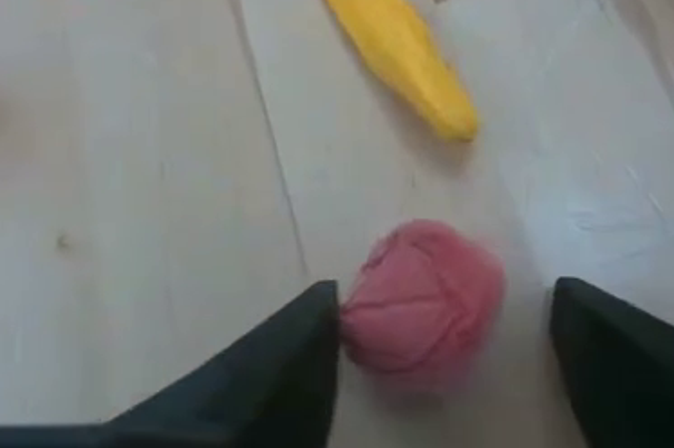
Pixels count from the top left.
> After mirroring the image left-to-right, which would appear higher, the yellow pepper located at (387, 31) or the pink ball-shaped toy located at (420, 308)?
(a) the pink ball-shaped toy
(b) the yellow pepper
(b)
> If this photo were flipped upside down, would the pink ball-shaped toy appear above the yellow pepper located at (387, 31)?
(a) no
(b) yes
(b)
